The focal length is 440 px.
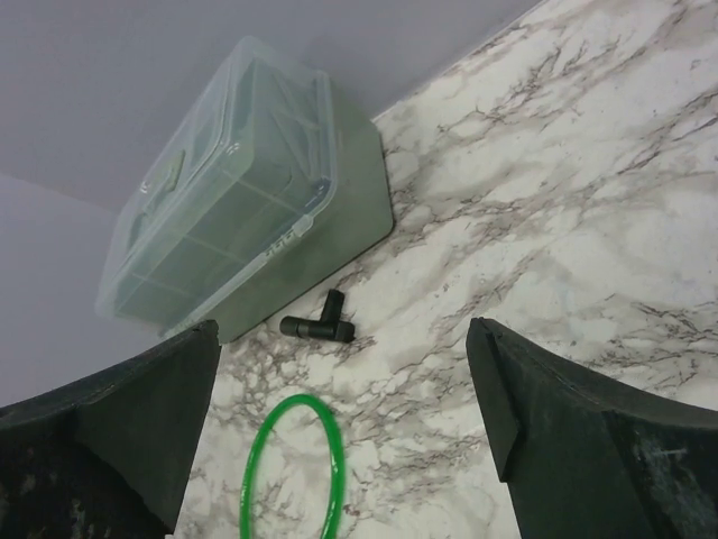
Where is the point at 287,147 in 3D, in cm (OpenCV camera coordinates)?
(-7.2, -12.1, 42.6)

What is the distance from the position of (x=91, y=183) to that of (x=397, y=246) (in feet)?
2.056

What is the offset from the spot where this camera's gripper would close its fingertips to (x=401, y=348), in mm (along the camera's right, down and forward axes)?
(46, 59, 307)

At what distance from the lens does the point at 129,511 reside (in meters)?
0.092

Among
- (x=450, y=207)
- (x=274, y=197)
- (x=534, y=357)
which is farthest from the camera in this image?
(x=450, y=207)

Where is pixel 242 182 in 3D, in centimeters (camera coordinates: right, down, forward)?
(-11.4, -8.6, 41.9)

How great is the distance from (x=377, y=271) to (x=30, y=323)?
654mm

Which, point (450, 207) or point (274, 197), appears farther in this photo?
point (450, 207)

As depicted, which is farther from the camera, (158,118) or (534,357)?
(158,118)

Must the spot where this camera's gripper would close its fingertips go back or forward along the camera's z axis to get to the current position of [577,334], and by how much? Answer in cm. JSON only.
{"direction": "forward", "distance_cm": 18.0}

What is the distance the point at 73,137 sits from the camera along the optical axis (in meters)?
0.685

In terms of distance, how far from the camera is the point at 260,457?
1.894ft

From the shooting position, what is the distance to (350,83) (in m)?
0.580

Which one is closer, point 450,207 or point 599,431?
point 599,431

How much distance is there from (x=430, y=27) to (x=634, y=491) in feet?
1.778

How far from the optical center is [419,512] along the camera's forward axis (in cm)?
38.0

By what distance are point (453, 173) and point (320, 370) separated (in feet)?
0.923

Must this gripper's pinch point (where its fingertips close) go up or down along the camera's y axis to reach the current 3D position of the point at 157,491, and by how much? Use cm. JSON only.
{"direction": "down", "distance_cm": 3.3}

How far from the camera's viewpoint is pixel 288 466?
530 mm

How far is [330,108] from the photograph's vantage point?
1.619ft

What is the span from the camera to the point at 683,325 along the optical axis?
0.921 ft

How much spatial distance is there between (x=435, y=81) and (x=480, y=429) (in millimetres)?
417

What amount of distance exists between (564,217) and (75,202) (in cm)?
89.2

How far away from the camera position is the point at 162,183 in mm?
544

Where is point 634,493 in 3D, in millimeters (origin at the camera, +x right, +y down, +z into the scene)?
(39, 31, 62)

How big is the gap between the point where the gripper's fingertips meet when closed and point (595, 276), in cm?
26.0

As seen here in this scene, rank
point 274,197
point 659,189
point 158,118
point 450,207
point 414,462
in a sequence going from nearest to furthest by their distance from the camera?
point 659,189, point 414,462, point 274,197, point 450,207, point 158,118
